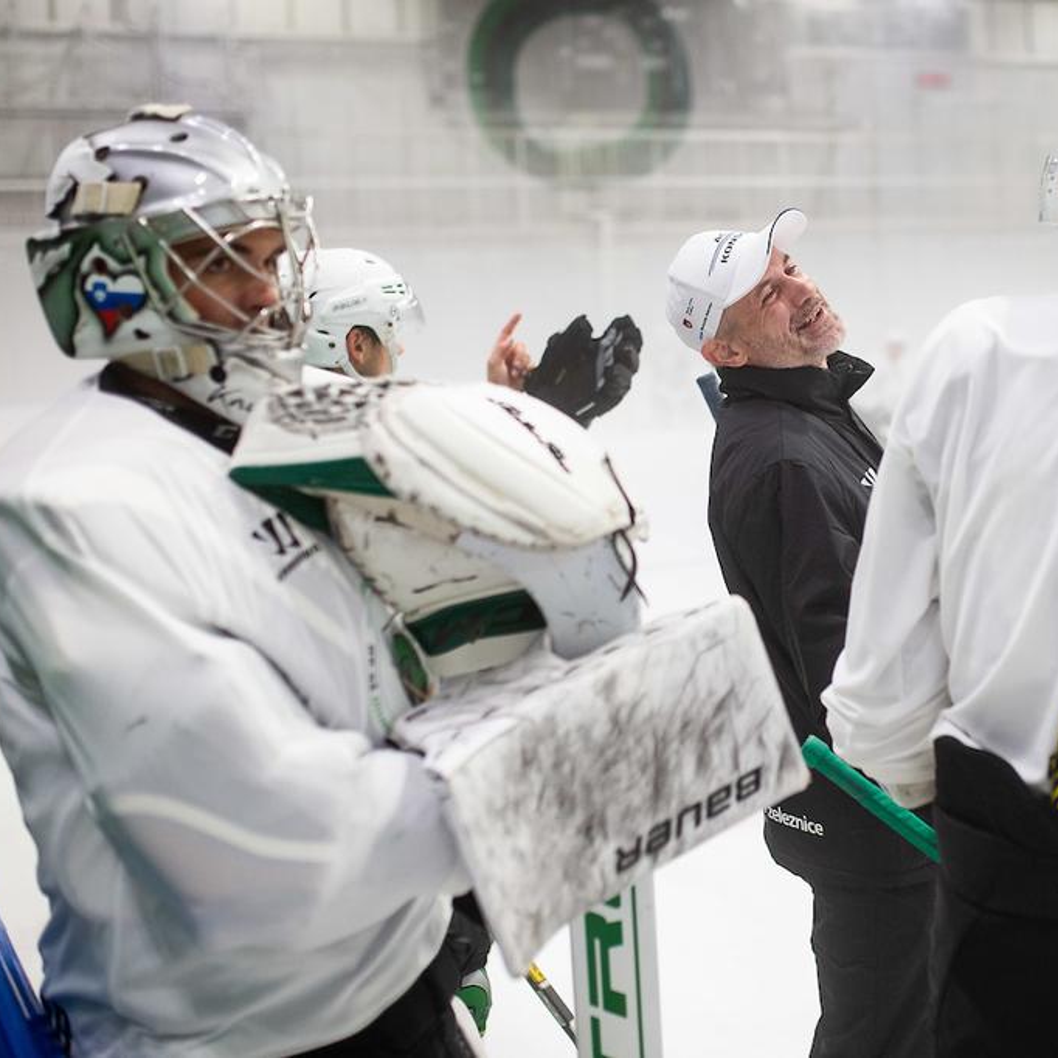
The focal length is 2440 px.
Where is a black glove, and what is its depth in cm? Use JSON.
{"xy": [587, 369], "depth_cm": 367.6}
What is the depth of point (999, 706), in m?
2.712
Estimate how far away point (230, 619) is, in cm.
228.5
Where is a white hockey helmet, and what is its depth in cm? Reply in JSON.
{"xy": [141, 228], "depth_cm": 239.3}
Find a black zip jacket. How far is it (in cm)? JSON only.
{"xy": [802, 577], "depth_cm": 338.6}
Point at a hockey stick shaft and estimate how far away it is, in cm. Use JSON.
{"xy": [871, 798], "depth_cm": 312.6}
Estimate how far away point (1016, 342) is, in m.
2.703
